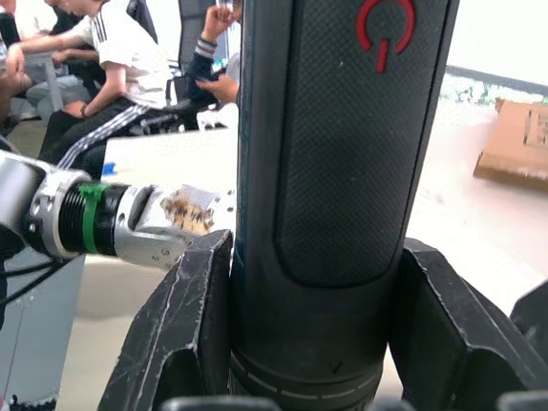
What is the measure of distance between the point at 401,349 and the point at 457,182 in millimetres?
470

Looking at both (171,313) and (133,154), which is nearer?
(171,313)

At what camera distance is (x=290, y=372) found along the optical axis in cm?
7.6

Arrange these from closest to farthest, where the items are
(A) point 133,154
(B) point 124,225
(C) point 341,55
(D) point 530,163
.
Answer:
(C) point 341,55
(B) point 124,225
(D) point 530,163
(A) point 133,154

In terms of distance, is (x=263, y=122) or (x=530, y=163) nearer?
(x=263, y=122)

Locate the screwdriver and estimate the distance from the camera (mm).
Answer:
(344,145), 58 mm

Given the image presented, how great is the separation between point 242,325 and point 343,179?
37 mm

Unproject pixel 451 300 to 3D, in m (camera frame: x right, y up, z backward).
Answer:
(0.030, -0.016, -0.063)

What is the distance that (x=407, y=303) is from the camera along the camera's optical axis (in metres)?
0.075

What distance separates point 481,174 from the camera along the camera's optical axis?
492 mm

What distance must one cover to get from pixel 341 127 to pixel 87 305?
307 mm

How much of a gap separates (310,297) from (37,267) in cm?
31.4

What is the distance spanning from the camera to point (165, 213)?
0.843 ft

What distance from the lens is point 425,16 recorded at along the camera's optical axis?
5.5 cm

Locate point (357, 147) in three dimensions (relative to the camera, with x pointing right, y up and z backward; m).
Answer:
(0.013, 0.009, -0.059)

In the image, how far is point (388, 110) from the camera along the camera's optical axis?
58mm

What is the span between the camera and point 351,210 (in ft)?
0.205

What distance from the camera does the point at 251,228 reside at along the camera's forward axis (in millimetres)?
67
